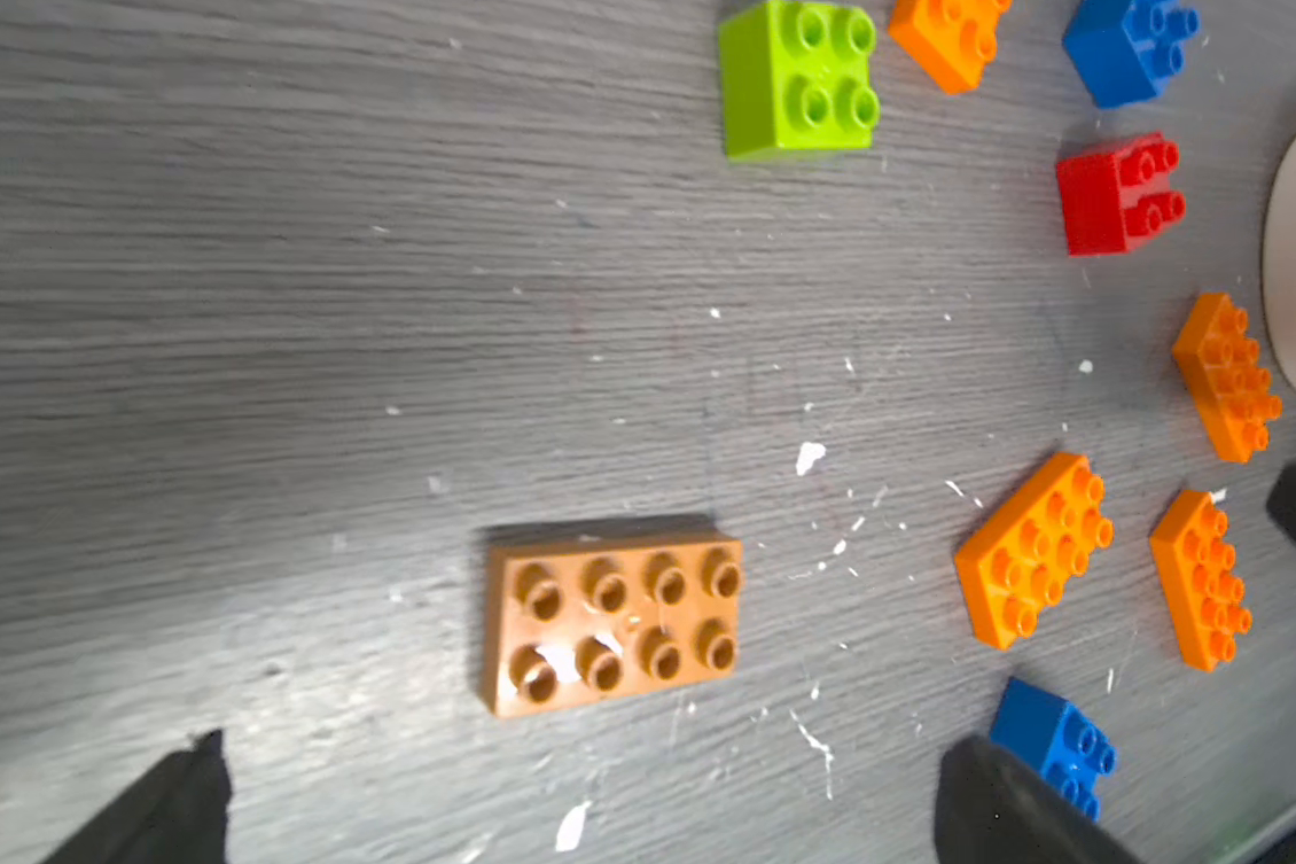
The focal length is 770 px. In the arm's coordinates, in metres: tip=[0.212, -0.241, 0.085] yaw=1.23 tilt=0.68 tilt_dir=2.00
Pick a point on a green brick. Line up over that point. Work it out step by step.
Green brick: at (791, 49)
Spot straight below the gripper: (391, 624)
Offset right in the picture: about 0.087 m
Offset up in the picture: about 0.116 m
Picture right, in the arm's axes = (cos(yaw), sin(yaw)) = (cos(1.23), sin(1.23)) = (0.334, 0.942)
Picture up, in the arm's axes = (-sin(yaw), cos(yaw)) = (-0.942, 0.334)
Move = offset right * picture right + offset up * picture up = 0.087 * (0.334, 0.942) + 0.116 * (-0.942, 0.334) = (-0.080, 0.121) m
Goal = tip + move = (0.212, -0.241) + (-0.080, 0.121) = (0.132, -0.120) m
Length of the move = sqrt((-0.080)^2 + 0.121^2) = 0.145 m
Already lined up (within 0.02 m)? 0.145 >= 0.02, so no
